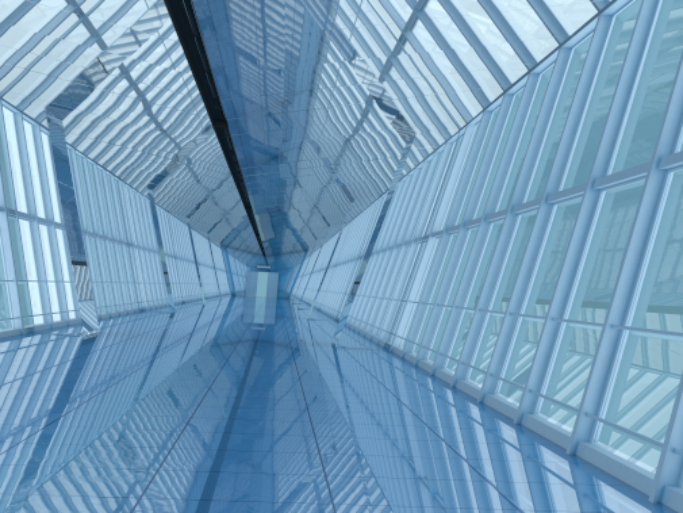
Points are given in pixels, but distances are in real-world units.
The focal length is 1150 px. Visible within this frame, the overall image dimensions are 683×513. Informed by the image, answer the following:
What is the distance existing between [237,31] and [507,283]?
14.8 metres

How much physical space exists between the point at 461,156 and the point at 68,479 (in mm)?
16957

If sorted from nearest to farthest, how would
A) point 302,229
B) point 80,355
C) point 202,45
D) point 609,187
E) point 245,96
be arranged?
point 609,187 < point 202,45 < point 245,96 < point 80,355 < point 302,229

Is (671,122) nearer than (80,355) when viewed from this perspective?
Yes

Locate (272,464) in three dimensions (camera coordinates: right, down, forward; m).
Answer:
(-0.42, 1.27, 7.97)

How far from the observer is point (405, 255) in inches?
932

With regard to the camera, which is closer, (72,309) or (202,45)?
(202,45)

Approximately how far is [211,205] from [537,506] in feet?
122

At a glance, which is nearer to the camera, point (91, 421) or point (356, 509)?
point (356, 509)

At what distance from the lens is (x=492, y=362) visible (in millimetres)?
13129

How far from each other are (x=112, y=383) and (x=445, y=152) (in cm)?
1190

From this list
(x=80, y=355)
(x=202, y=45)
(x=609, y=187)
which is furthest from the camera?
(x=80, y=355)

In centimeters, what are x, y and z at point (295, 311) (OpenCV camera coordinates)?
(-200, 228, 5410)

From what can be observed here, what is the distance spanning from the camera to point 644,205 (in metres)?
9.22

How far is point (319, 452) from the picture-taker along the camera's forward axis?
8.63m

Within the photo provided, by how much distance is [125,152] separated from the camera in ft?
96.7

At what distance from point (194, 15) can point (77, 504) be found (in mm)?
6324

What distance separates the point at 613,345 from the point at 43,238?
16.2m

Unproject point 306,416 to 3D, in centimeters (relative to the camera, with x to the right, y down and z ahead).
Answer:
(-29, 135, 1095)

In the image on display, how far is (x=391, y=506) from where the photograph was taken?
666 centimetres

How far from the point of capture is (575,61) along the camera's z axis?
29.7m

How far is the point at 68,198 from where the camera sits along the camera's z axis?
24.3 m

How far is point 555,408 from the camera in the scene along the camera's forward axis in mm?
23964
